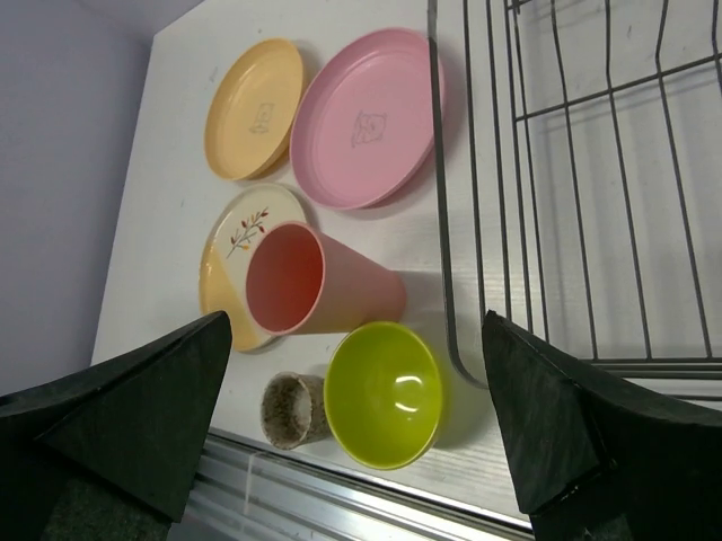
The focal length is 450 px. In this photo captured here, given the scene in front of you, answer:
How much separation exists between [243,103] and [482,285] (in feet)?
1.498

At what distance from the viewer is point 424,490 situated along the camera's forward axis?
36.5 centimetres

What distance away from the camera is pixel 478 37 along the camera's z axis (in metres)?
0.411

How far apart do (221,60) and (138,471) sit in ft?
2.431

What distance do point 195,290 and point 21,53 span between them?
0.548 m

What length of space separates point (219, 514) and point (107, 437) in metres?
0.506

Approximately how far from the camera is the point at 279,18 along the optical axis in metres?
0.626

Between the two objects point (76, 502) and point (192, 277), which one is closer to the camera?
point (76, 502)

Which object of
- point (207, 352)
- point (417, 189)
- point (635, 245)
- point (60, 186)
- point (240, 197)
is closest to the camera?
point (207, 352)

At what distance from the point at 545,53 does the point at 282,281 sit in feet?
0.959

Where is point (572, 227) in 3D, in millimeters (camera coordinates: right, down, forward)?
(152, -31, 332)

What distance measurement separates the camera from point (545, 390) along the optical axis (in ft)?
0.311

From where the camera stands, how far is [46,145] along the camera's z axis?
0.774 meters

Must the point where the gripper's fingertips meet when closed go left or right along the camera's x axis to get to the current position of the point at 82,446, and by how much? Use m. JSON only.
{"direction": "left", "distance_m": 0.044}

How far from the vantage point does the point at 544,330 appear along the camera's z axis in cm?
33.0

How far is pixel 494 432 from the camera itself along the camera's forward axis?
339 mm

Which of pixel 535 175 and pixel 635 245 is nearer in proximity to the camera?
pixel 635 245

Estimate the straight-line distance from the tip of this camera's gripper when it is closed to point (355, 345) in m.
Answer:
0.230

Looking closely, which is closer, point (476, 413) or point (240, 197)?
point (476, 413)

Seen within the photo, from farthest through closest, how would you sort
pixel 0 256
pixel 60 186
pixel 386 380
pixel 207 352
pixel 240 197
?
pixel 60 186
pixel 0 256
pixel 240 197
pixel 386 380
pixel 207 352

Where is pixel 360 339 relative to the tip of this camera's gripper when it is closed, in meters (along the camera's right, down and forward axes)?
(-0.003, 0.041, 0.223)

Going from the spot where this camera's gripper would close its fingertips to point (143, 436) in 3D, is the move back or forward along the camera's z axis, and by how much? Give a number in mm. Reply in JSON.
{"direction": "back", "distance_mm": 54}

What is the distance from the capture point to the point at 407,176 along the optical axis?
40.8 centimetres

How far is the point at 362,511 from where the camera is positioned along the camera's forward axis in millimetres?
394

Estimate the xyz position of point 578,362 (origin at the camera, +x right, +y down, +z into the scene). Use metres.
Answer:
(0.048, 0.022, 0.101)

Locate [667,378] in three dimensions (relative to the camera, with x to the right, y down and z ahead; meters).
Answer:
(0.189, 0.070, 0.278)

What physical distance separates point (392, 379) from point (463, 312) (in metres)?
0.085
